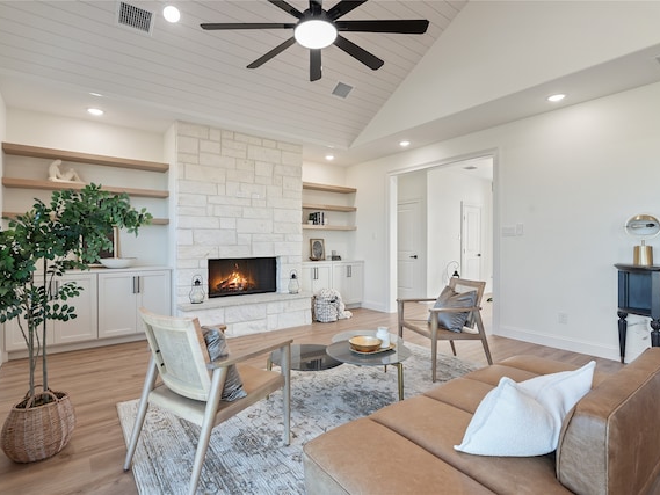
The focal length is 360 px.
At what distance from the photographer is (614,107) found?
143 inches

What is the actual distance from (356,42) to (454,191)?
14.7 ft

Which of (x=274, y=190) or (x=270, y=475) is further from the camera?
(x=274, y=190)

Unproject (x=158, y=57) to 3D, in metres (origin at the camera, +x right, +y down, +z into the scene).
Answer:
(-1.70, -1.88, 3.48)

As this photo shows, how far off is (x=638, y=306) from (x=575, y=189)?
4.31ft

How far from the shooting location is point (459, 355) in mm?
3766

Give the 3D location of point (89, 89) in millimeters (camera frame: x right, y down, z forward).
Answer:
(-2415, -1586, 3518)

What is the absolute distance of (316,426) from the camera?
7.53ft

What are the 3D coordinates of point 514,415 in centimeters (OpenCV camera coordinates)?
(58, 53, 113)

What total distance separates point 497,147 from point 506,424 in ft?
13.7

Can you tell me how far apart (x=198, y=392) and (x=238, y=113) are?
12.0ft

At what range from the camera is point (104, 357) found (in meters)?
3.68

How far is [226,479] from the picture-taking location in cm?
176

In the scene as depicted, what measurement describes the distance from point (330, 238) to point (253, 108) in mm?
2932

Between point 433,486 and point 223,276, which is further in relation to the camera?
point 223,276

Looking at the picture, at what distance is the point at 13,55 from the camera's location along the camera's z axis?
10.1 ft

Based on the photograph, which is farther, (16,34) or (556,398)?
(16,34)

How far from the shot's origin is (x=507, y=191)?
447cm

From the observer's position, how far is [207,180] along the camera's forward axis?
178 inches

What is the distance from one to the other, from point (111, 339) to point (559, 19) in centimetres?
572

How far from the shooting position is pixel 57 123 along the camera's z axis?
4173 millimetres

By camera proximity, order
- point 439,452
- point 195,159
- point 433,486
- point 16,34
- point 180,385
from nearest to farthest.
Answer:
1. point 433,486
2. point 439,452
3. point 180,385
4. point 16,34
5. point 195,159

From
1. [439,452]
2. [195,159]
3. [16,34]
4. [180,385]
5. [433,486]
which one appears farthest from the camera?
[195,159]
